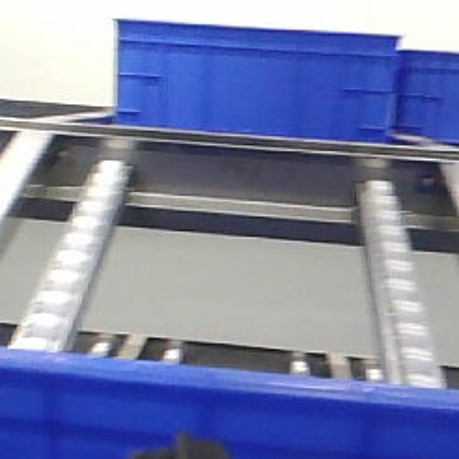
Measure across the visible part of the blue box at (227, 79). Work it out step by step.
Physical size ≈ 37.5 cm
Edge pixels: (119, 73), (394, 90)
Size in pixels = √((394 − 119)² + (90 − 73)²) = 276 px
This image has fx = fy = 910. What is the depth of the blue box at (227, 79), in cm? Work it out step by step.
Depth = focal length × physical size ÷ size in pixels = 910 × 37.5 ÷ 276 = 123.6 cm
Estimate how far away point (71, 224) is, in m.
0.860
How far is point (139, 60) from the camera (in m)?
1.256
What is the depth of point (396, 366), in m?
0.636
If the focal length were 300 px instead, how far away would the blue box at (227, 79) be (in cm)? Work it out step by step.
Depth = focal length × physical size ÷ size in pixels = 300 × 37.5 ÷ 276 = 40.8 cm
